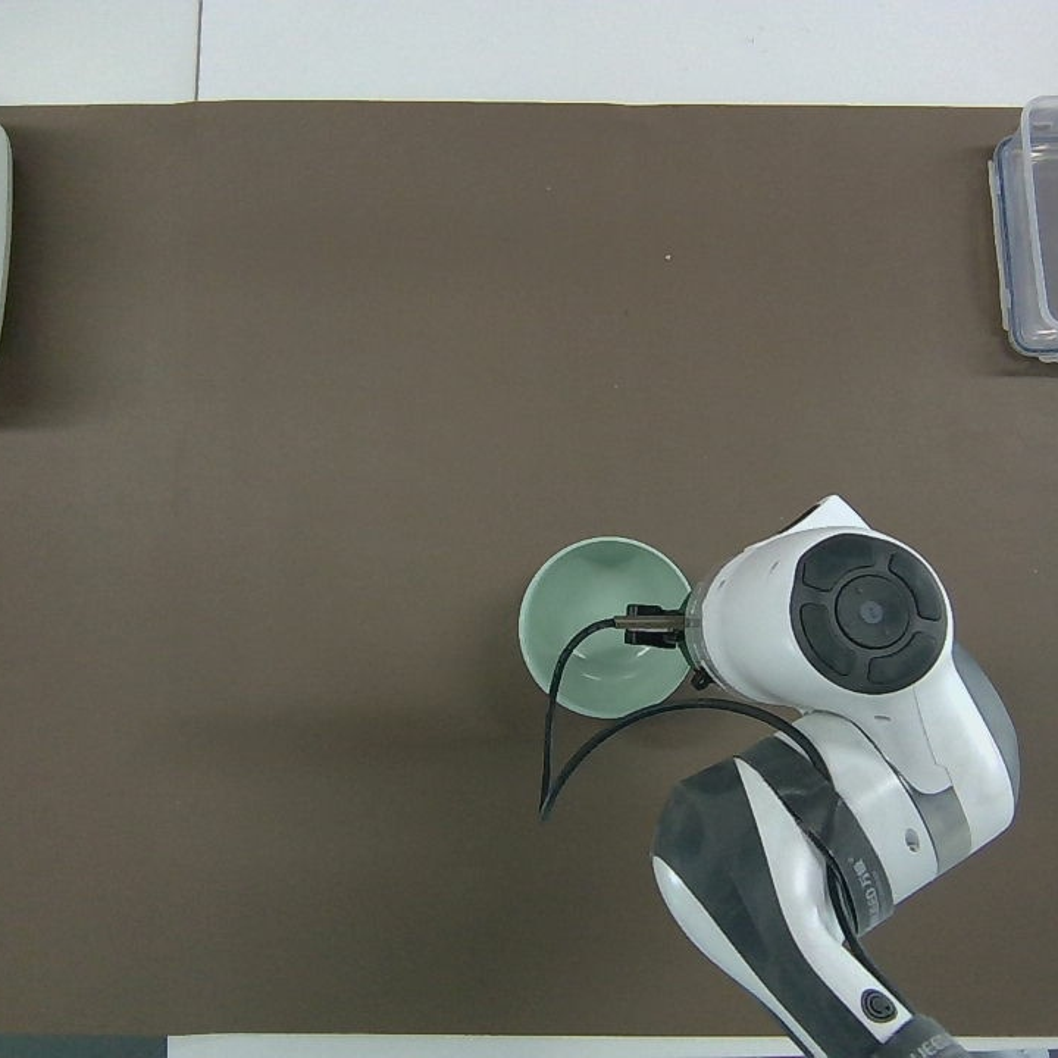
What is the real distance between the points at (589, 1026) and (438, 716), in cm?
27.8
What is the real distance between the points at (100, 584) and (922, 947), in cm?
74.4
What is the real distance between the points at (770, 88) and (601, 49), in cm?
15.7
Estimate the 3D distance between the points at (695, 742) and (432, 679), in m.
0.23
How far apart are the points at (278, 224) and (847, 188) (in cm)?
50.4
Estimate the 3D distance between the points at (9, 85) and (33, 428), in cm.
32.0
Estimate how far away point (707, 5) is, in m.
0.91
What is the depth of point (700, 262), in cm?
88.6
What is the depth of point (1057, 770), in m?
0.84
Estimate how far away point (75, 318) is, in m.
0.88
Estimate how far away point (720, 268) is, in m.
0.89
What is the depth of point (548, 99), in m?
0.90
